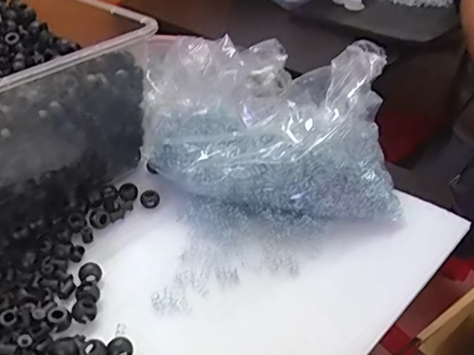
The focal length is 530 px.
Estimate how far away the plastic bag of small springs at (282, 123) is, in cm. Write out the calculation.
Endpoints: (144, 127), (377, 127)
Real size ≈ 21.2 cm
Apparent size = 377 − 144 = 233 px
Depth = focal length × real size ÷ apparent size = 530 × 21.2 ÷ 233 = 48.2 cm
